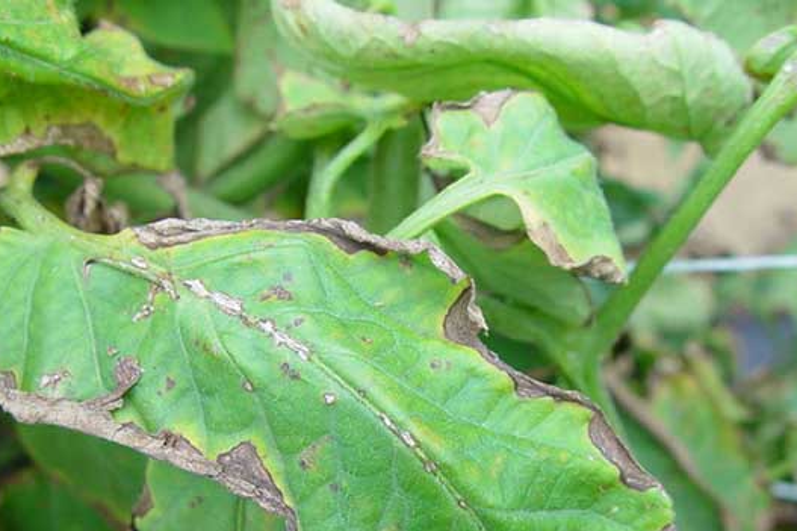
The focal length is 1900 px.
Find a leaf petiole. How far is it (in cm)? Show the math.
Location: (693, 209)
Edge pixels: (584, 360), (793, 73)
Apparent size = √((793 − 584)² + (360 − 73)²) = 355 px
Physical size ≈ 4.5 cm
Distance from the camera = focal length × physical size ÷ apparent size = 1900 × 4.5 ÷ 355 = 24.1 cm
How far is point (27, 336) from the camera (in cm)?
22.3
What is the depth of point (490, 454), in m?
0.213
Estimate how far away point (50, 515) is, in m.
0.326
